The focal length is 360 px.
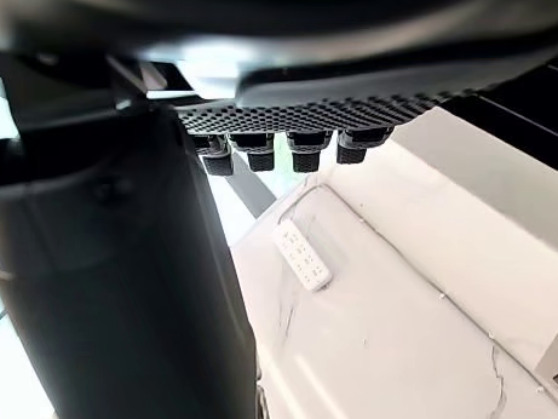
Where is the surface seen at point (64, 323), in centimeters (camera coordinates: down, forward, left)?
(1.6, 4.9, 3.0)

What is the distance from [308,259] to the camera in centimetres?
89.4

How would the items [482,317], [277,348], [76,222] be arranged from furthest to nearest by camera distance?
[277,348] → [482,317] → [76,222]

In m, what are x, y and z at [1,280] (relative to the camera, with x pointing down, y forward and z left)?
(0.009, 0.047, 0.037)

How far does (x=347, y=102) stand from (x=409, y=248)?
2.088ft

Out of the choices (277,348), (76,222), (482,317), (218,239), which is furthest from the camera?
(277,348)

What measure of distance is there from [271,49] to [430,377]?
2.526ft

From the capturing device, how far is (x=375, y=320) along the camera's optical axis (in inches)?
30.38

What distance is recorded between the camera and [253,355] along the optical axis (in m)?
0.080

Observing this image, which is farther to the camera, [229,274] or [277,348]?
[277,348]

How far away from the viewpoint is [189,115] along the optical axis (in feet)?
0.279

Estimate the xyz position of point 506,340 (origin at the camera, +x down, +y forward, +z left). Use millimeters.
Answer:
(206, 556, -357)

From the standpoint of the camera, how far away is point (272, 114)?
0.081m

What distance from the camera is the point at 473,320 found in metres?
0.677

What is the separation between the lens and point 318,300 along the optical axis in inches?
33.65

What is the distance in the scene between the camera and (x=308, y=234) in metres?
0.952

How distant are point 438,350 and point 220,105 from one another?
2.458 ft

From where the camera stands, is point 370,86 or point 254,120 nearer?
point 370,86

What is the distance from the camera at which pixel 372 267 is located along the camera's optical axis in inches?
32.63

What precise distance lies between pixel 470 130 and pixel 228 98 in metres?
0.231

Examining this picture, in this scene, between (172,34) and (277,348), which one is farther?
(277,348)

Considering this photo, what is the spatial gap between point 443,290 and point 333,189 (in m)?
0.375

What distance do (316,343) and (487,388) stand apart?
341 mm
